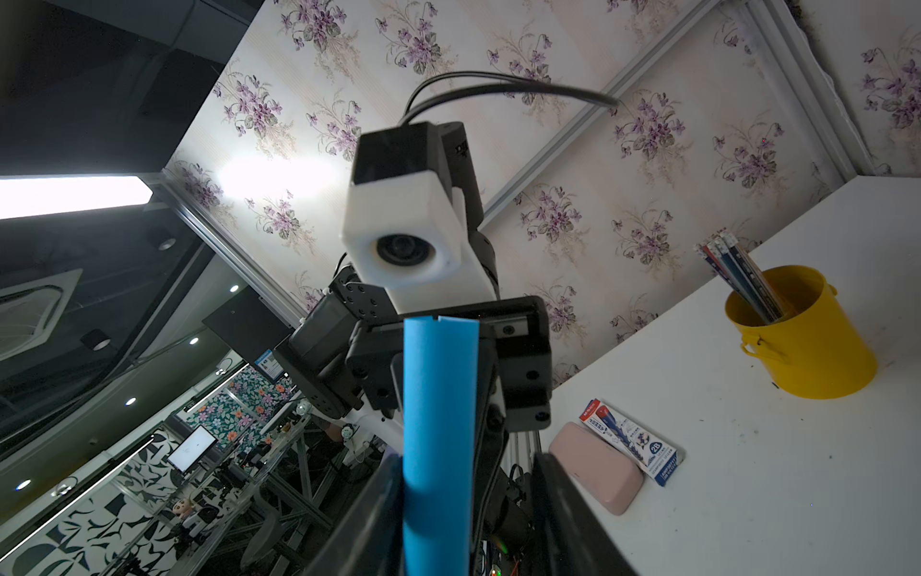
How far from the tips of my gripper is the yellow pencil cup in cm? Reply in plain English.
approx 44.8cm
